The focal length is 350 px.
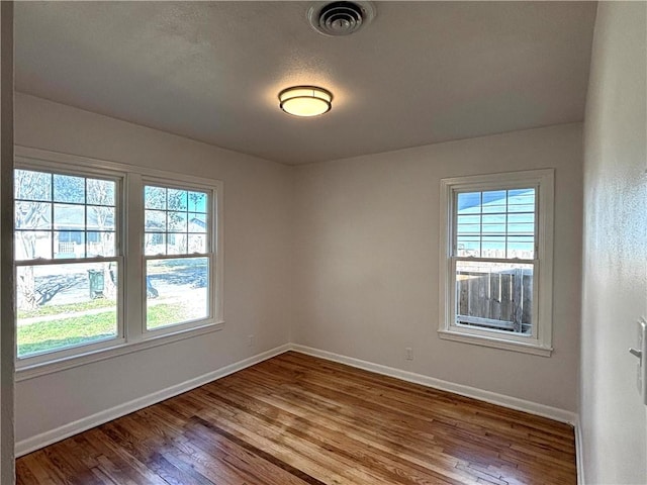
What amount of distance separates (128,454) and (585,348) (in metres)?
3.11

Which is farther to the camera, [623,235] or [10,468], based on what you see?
[623,235]

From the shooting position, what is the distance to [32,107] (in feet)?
8.15

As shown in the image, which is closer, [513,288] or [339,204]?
[513,288]

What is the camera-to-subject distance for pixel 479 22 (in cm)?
160

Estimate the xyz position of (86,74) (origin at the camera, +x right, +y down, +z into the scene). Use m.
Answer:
(-1.46, -1.04, 2.14)

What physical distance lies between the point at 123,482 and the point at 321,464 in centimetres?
127

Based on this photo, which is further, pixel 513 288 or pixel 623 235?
pixel 513 288

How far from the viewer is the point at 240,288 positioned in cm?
410

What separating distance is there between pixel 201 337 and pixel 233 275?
0.76 metres

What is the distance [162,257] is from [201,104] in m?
1.54

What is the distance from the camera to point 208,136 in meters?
3.41

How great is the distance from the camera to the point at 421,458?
244 cm

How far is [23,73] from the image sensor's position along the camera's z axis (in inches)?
83.3

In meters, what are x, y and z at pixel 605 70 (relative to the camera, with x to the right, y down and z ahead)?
(1.02, -0.63, 1.26)

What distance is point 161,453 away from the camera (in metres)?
2.49

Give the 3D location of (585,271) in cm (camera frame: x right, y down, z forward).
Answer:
(166, 18, 219)

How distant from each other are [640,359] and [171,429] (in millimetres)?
3091

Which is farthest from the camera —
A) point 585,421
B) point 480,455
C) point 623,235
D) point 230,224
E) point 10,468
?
point 230,224

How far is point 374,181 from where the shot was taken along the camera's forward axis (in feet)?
13.2

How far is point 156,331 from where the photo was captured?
331cm

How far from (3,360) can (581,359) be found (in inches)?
121

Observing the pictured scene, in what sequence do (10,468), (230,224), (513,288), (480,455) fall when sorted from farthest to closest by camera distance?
1. (230,224)
2. (513,288)
3. (480,455)
4. (10,468)
